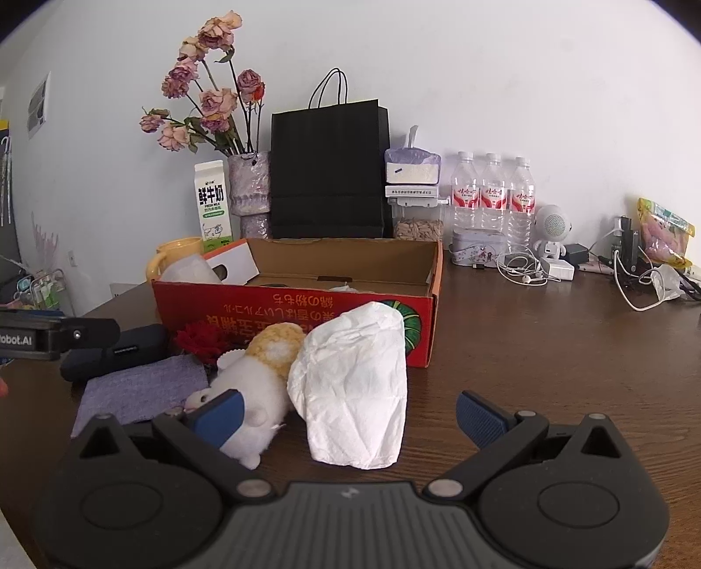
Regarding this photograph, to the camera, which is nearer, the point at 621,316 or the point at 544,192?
the point at 621,316

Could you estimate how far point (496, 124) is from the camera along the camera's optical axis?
56.9 cm

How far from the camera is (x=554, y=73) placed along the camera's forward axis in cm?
46.5

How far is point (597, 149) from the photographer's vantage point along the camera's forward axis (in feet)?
1.661

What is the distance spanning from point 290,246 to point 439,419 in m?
0.386

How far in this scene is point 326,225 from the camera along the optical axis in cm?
66.7

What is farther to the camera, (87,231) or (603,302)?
(87,231)

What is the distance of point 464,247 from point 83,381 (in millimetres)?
629

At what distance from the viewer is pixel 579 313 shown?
386mm

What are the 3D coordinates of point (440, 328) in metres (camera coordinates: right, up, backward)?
(0.102, -0.014, -0.364)

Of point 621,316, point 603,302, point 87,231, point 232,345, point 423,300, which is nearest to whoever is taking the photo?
point 423,300

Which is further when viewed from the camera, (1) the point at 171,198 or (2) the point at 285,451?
(1) the point at 171,198

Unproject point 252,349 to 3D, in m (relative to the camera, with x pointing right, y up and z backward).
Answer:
(-0.072, -0.025, -0.229)

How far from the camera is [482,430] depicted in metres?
0.106

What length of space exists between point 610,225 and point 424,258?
528 millimetres

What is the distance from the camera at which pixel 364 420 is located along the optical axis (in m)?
0.197

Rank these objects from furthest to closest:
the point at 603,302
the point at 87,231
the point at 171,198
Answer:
the point at 87,231 > the point at 171,198 > the point at 603,302

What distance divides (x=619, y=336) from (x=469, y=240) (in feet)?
1.089

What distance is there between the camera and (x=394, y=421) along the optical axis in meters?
0.201

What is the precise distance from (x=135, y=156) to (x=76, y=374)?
38.94 inches

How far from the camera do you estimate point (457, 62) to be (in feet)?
1.731

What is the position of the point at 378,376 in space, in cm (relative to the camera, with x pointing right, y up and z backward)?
(1.8, -3.9, -20.9)

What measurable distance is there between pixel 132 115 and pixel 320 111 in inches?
31.62
